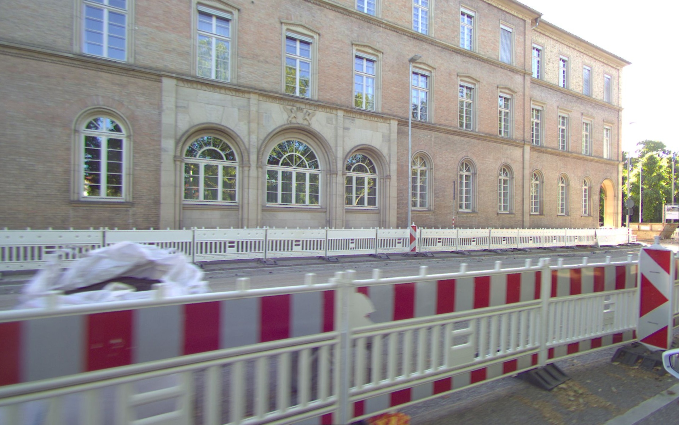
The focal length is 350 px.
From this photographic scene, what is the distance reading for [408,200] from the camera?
17042mm

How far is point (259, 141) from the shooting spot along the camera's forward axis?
43.4ft

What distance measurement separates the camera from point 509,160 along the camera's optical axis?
20.6m

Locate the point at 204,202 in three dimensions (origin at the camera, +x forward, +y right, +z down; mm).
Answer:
(12619, -4982, -443)

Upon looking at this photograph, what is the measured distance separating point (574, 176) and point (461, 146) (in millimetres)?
11806

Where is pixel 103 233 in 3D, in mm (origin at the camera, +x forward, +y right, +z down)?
(9073, -6229, 471)

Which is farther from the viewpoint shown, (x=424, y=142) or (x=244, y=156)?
(x=424, y=142)

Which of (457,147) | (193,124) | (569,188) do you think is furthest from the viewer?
(569,188)

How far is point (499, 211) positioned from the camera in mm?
20150

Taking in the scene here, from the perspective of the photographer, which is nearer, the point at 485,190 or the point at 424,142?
the point at 424,142

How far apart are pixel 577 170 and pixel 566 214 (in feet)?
10.9

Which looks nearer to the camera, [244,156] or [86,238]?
[86,238]

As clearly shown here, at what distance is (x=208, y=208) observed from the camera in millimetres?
12670

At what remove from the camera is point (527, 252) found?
16.8 m

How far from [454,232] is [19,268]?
48.2ft

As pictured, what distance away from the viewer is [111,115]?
1107cm

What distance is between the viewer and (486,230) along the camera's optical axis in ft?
54.3

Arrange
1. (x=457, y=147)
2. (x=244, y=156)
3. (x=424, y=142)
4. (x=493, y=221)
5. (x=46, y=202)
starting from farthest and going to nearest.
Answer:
(x=493, y=221) > (x=457, y=147) > (x=424, y=142) > (x=244, y=156) > (x=46, y=202)

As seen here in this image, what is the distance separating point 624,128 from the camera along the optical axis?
27.2 meters

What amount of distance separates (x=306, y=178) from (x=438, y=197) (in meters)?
7.28

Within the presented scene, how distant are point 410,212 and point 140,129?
1165cm

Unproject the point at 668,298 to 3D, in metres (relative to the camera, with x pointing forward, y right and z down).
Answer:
(4.59, 4.30, 1.06)

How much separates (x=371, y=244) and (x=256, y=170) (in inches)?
202
